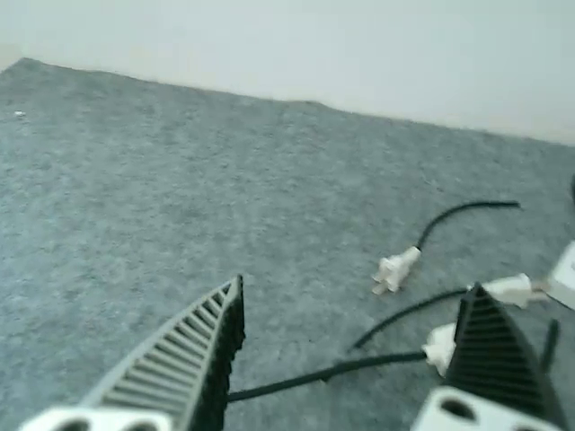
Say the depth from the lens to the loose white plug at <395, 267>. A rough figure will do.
Approx. 29 cm.

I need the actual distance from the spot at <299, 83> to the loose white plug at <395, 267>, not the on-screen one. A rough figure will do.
Approx. 25 cm.

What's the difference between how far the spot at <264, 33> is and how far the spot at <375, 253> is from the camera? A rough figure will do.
Approx. 10 cm.

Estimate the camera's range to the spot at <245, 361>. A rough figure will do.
Approx. 26 cm.

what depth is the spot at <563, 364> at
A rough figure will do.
Approx. 26 cm.

